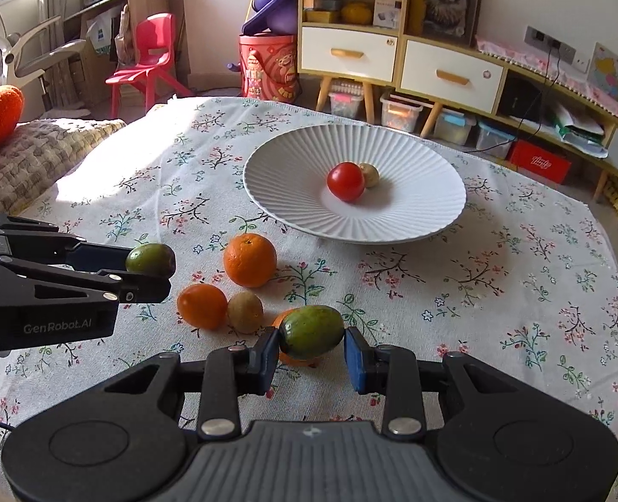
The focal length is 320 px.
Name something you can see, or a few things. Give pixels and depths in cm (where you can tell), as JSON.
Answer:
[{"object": "knitted cushion", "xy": [32, 159]}, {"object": "small brown fruit", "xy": [369, 175], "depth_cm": 31.5}, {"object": "red chair", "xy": [148, 61], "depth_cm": 121.7}]

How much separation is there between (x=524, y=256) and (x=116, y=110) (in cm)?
171.2

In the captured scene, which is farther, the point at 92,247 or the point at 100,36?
the point at 100,36

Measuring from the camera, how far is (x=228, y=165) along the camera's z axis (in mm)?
366

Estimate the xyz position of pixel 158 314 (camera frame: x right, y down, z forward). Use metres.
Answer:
(-0.116, 0.048, 0.220)

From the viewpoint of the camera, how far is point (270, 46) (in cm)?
107.8

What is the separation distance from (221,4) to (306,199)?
5.178 ft

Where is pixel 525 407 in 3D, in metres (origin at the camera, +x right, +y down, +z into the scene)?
(0.049, 0.035, 0.052)

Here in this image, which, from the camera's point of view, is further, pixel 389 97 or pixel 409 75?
pixel 389 97

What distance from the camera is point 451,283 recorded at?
25.0 cm

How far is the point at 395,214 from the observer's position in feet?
0.935

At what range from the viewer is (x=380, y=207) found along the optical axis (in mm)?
304

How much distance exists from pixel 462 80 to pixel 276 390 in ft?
3.822

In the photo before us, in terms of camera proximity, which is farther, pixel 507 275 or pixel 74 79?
pixel 74 79

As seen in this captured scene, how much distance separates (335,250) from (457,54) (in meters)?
1.034

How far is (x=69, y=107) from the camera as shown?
143.4cm

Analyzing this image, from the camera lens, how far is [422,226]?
24.7 cm

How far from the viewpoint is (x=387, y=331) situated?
0.720 feet
